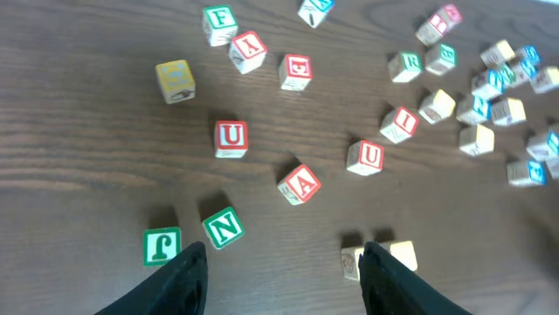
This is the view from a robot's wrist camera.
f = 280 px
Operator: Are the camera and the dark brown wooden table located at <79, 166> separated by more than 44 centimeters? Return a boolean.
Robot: false
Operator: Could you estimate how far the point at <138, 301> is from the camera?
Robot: 6.1 centimeters
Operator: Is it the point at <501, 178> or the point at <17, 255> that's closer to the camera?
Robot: the point at <17, 255>
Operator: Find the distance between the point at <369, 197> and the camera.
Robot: 34.7 centimeters
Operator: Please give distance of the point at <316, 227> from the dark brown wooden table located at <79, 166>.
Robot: 24.5 centimeters
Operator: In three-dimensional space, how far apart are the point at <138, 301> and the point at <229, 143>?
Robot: 22.5 centimeters
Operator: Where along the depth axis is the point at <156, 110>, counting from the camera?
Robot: 29.9 centimeters
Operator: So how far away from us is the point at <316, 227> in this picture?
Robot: 31.6 centimeters
